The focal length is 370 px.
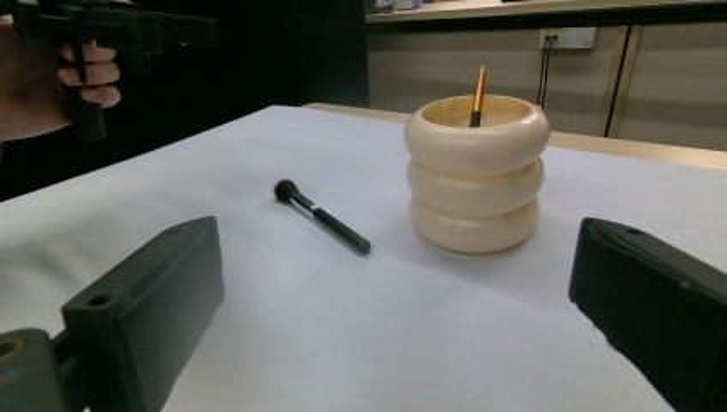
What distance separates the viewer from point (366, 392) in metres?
0.198

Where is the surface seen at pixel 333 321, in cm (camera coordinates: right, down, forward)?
(-1.9, 7.7, 24.4)

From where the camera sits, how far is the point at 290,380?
0.210 metres

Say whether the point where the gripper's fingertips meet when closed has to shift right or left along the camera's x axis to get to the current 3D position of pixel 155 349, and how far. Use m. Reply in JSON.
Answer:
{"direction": "left", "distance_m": 0.044}

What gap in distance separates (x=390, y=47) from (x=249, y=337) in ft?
5.650

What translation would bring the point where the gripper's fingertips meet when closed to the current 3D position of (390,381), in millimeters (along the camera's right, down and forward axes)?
(6, 90, 89)

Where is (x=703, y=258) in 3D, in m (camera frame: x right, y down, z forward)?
(0.233, 0.037, 0.252)

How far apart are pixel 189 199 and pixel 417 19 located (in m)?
1.081

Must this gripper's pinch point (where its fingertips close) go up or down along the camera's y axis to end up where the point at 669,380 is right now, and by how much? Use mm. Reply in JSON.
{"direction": "down", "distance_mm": 24}

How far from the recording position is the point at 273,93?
1.368m

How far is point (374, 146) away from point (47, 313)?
0.372m

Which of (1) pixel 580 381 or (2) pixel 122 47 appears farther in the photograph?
(2) pixel 122 47

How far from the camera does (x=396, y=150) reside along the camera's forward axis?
47.8cm

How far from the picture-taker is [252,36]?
1273mm

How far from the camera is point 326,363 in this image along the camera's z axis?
0.712ft

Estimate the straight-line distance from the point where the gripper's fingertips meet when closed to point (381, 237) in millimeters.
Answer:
207

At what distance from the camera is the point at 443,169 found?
9.97 inches

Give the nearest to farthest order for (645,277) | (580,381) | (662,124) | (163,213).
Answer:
(645,277)
(580,381)
(163,213)
(662,124)

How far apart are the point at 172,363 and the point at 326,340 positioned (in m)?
0.172

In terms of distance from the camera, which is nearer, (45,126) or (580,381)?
(580,381)

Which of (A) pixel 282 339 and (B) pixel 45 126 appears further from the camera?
(B) pixel 45 126

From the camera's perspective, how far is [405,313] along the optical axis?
242mm

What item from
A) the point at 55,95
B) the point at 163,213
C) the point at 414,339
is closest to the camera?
the point at 414,339

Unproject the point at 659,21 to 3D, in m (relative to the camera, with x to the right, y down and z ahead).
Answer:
(0.694, -0.429, 0.866)

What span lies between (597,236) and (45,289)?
15.63 inches

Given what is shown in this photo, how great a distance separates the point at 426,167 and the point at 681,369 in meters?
0.214

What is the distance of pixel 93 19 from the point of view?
0.762ft
